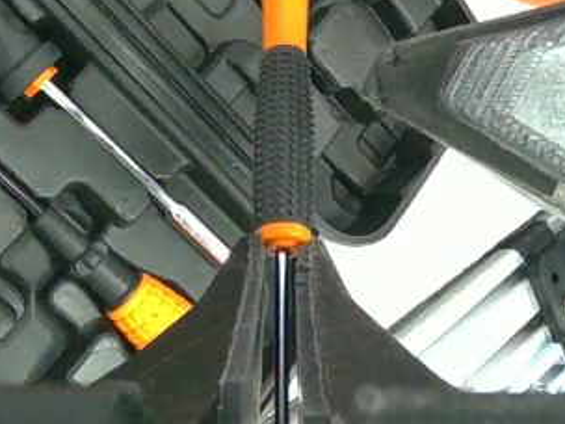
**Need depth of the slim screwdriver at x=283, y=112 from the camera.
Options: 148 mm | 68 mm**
148 mm

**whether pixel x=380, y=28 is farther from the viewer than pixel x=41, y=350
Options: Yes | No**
Yes

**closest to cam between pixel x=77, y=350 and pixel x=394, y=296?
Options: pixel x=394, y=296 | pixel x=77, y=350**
pixel x=77, y=350

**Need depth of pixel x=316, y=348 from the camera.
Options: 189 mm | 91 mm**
91 mm

